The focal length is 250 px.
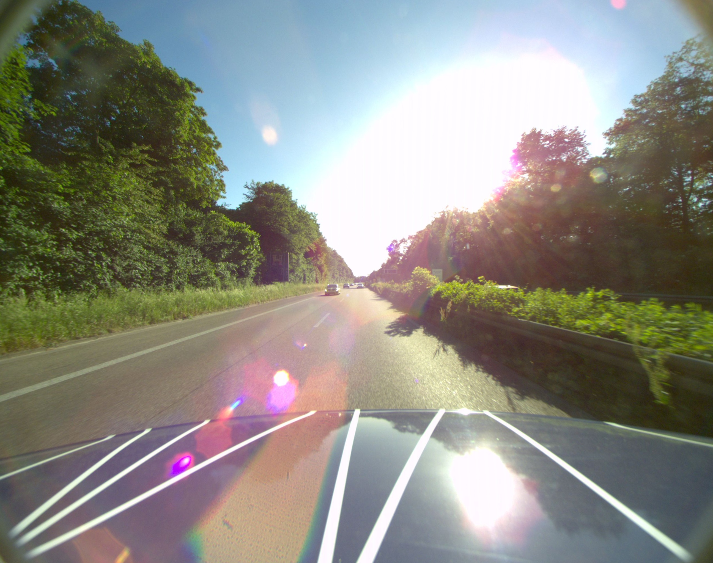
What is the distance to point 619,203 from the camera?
73.4 feet

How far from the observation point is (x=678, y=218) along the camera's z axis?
25891 mm

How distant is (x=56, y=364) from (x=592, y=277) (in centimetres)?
3132

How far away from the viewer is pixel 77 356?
627 cm

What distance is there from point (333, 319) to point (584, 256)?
87.8 ft

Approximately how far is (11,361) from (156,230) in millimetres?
10803

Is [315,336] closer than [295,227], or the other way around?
[315,336]

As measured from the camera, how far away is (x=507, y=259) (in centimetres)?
3205

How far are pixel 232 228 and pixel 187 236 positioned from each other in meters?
5.47

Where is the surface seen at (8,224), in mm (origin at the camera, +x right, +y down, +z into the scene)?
(-12007, -2042, 8608)

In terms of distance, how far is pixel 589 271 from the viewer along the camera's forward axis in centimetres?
2299

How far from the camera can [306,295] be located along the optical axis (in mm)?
32677

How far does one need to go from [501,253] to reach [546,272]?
6.05 m

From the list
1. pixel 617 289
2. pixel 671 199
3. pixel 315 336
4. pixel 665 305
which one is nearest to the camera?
pixel 315 336

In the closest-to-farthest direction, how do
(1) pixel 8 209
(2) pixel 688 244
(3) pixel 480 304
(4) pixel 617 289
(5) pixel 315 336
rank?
(3) pixel 480 304
(5) pixel 315 336
(1) pixel 8 209
(2) pixel 688 244
(4) pixel 617 289

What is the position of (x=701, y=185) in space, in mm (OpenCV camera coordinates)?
(44864, -12928, 32711)

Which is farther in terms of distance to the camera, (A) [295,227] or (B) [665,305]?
(A) [295,227]

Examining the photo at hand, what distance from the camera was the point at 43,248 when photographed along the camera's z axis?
30.7ft

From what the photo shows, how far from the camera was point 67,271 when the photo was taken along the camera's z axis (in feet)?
33.2

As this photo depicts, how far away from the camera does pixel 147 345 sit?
7377mm

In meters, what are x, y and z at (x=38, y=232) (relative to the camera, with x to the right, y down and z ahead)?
(-11.87, -1.93, 9.31)

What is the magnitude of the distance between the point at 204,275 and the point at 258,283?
37.2 ft

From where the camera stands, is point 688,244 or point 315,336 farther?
point 688,244
